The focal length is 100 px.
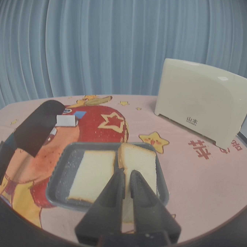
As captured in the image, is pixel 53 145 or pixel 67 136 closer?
pixel 53 145

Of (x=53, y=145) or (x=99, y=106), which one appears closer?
(x=53, y=145)

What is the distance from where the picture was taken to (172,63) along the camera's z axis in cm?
18.1

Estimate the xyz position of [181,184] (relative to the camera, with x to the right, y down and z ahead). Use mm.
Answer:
(85, 91, 112)

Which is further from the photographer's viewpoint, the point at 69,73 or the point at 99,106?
the point at 69,73

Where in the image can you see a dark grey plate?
(63, 186)

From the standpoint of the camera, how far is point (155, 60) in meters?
0.717

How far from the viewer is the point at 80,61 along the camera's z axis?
76.7 centimetres

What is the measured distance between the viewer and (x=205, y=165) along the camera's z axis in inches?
5.12

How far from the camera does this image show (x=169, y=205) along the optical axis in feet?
0.299

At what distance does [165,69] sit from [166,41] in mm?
784

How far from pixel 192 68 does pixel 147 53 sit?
755 mm

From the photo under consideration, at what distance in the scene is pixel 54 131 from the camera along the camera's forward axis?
0.686ft

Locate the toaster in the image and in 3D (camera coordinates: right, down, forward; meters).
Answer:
[206, 100], at (0.171, -0.048, 0.153)

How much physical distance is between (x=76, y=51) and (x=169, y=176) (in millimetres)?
1081

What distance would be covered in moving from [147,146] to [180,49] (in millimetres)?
973

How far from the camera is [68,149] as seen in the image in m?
0.154

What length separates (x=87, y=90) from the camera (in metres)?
0.912

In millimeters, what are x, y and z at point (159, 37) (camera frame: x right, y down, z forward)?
(299, -733, 600)
